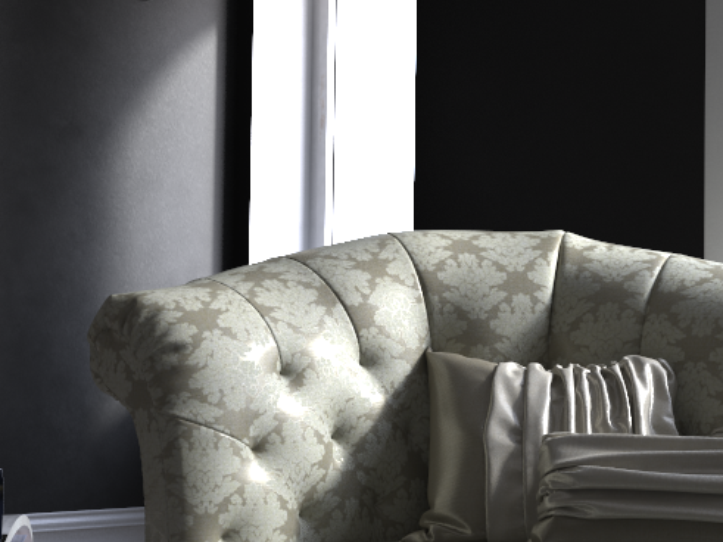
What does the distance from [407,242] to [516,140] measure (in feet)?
3.81

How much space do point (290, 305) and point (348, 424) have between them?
274 millimetres

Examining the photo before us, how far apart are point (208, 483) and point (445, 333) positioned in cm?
71

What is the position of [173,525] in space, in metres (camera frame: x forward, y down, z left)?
(2.39, 0.47, 0.35)

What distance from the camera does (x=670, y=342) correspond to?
277 cm

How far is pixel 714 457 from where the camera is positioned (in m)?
2.25

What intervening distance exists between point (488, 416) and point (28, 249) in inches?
87.6

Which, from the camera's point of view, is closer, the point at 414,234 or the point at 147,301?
the point at 147,301

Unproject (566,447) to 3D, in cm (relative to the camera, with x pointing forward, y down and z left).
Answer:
(239, 32, -37)

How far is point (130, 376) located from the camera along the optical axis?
2.52m

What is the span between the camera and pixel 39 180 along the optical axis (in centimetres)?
435

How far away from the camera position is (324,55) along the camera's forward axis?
16.7ft

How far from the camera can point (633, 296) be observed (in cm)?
286

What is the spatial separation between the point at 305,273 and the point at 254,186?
2139 millimetres

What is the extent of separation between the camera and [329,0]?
5109mm

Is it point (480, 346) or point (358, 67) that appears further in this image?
point (358, 67)

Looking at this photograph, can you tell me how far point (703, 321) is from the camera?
275cm

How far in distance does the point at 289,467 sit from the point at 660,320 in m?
0.87

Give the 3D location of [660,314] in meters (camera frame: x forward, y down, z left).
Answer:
(2.81, 0.09, -0.64)

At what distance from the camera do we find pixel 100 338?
102 inches

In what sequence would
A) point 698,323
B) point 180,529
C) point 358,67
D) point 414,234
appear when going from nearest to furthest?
point 180,529, point 698,323, point 414,234, point 358,67

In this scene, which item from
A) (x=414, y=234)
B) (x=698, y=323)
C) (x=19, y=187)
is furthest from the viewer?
(x=19, y=187)

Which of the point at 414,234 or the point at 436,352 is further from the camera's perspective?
the point at 414,234
